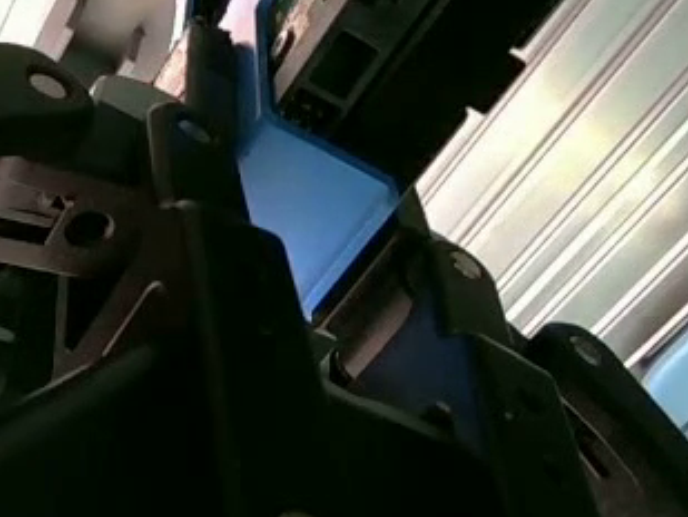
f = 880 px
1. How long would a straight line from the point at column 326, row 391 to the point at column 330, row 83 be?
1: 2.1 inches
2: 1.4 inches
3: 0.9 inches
1
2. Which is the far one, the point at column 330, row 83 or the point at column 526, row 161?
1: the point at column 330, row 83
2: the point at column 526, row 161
2
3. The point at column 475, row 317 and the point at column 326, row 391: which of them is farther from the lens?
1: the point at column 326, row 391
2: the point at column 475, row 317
2
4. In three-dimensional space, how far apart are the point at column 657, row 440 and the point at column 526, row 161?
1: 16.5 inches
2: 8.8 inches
1
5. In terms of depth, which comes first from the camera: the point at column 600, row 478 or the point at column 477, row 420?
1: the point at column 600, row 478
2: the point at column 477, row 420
2
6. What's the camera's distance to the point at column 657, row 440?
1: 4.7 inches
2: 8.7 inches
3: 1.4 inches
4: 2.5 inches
1
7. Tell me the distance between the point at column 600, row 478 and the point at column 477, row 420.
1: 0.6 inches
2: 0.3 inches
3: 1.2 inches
3
